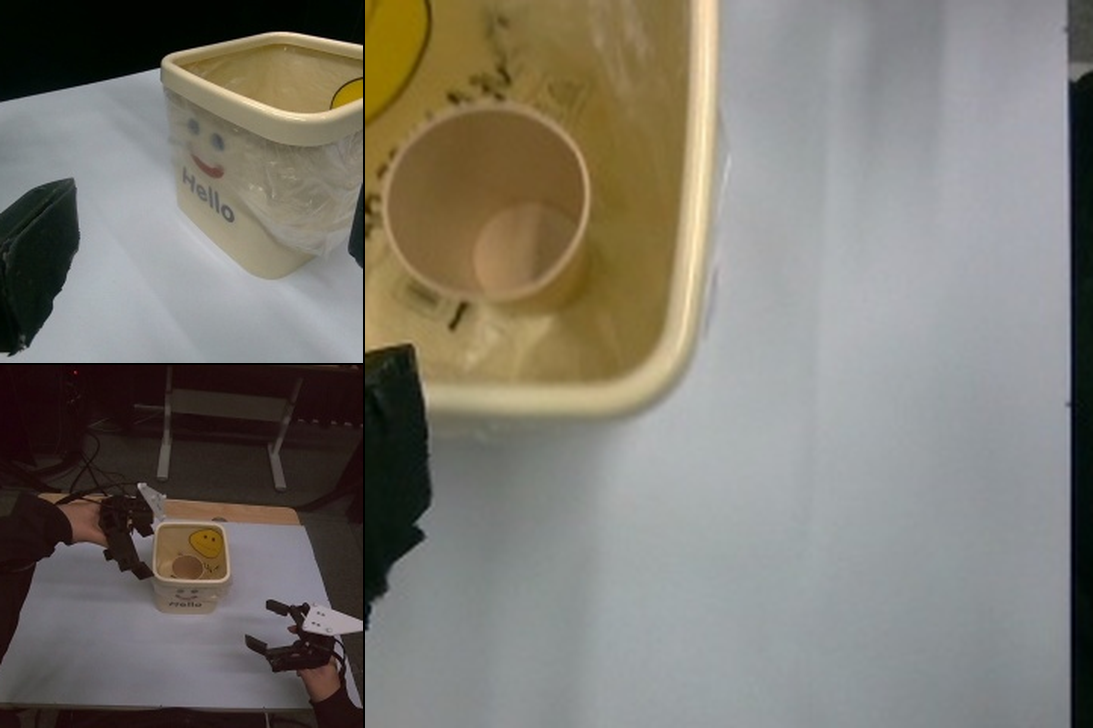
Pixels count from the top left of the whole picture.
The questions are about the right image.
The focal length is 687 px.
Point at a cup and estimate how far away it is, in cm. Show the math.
Location: (489, 209)
Opposite edges: (385, 204), (587, 204)
Apparent span = 587 - 385 = 202 px
Physical span ~ 8.5 cm
Distance from the camera = focal length * physical span / apparent span = 687 * 8.5 / 202 = 28.9 cm
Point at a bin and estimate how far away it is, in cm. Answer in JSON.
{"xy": [502, 358], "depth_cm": 31.6}
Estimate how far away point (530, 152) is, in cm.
27.5
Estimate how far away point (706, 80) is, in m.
0.19
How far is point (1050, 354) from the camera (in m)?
0.34
